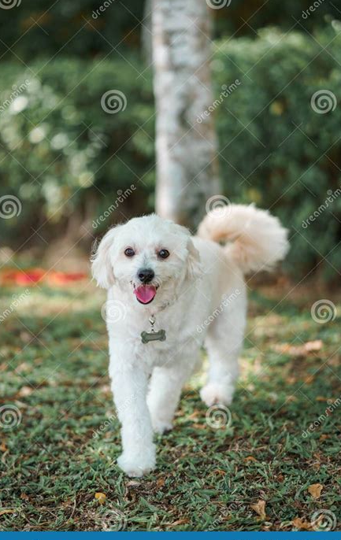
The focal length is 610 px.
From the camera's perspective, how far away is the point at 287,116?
257 inches

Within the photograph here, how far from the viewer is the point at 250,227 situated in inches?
171

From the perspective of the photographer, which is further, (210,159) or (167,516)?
(210,159)

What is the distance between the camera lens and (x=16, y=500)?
3177 mm

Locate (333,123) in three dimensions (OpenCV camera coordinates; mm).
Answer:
(1652, -1480, 6198)

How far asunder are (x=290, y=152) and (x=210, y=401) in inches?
131

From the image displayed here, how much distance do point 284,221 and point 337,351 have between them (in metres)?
1.95

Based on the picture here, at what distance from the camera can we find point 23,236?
993 centimetres

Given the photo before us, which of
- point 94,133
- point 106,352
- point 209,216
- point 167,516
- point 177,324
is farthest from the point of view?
point 94,133

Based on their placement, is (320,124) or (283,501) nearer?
(283,501)

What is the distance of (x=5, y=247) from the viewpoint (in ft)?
32.7

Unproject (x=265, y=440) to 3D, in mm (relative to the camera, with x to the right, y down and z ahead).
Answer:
(585, 1047, 3760)

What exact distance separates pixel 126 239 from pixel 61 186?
210 inches

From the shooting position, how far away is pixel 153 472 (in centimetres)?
338

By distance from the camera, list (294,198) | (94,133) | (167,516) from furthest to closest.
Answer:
(94,133), (294,198), (167,516)

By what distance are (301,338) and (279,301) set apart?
3.77 ft

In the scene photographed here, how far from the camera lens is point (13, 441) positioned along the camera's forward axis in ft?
12.4

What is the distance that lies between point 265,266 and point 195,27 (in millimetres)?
2591

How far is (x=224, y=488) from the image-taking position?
3190 millimetres

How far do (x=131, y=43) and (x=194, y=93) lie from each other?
8.03 meters

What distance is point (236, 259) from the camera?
449 centimetres

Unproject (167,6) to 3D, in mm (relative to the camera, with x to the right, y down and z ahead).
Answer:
(-30, -2511, 5814)

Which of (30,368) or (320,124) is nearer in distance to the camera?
(30,368)
